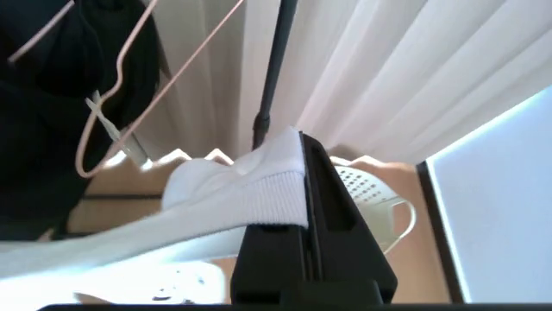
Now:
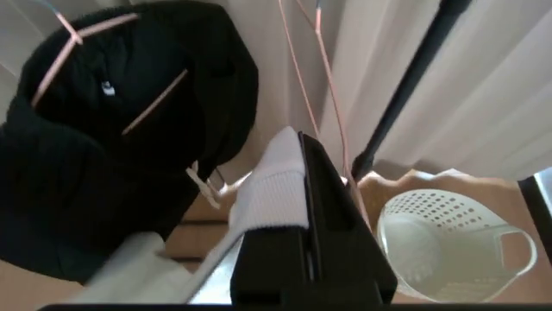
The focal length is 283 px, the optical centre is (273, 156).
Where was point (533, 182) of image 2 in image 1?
[425, 165]
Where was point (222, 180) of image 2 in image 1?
[145, 156]
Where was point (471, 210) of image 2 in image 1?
[373, 186]
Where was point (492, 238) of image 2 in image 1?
[386, 208]
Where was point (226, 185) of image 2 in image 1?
[150, 161]
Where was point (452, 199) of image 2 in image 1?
[358, 176]
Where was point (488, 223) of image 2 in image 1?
[385, 196]
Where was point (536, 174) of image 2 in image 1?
[427, 158]
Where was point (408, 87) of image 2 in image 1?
[280, 38]
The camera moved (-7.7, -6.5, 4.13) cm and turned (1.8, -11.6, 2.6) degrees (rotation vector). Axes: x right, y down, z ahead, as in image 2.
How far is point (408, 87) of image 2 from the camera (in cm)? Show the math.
In image 1: (280, 38)
Lens distortion: small
With the camera's turn undone = (280, 38) rotated by (-1.8, 11.6, -2.6) degrees = (333, 44)
Disparity in x = 333 - 408 = -75 px
Pixels from centre = 333 - 273 = 60 px
Depth = (focal length · move right - pixels from centre · move ahead) / disparity = (283 · (-7.7) - 60 · 4.13) / (-75) = (-2179.1 - 247.8) / (-75) = -2426.9 / (-75) = 32.4 cm
